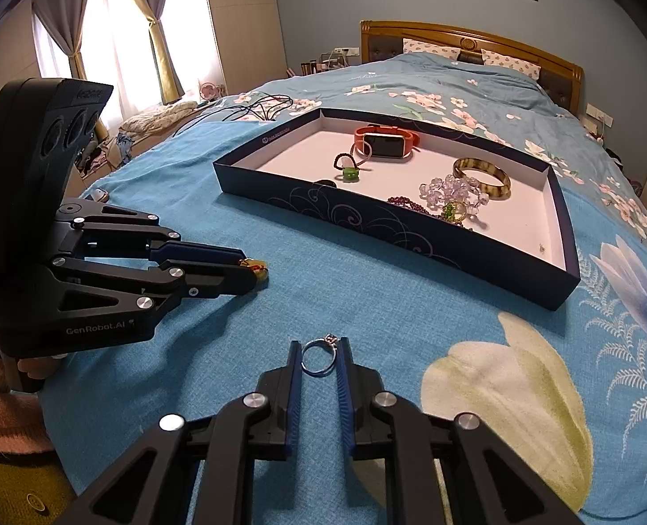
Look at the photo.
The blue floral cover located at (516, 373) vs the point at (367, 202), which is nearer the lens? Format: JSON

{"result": "blue floral cover located at (516, 373)"}

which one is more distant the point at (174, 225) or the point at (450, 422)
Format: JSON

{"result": "point at (174, 225)"}

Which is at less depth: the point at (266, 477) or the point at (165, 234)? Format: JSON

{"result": "point at (266, 477)"}

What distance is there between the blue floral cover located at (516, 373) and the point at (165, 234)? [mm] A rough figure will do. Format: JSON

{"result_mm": 210}

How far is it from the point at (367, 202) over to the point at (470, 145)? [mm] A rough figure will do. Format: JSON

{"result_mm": 188}

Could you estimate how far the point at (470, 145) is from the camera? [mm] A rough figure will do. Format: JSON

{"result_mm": 253}

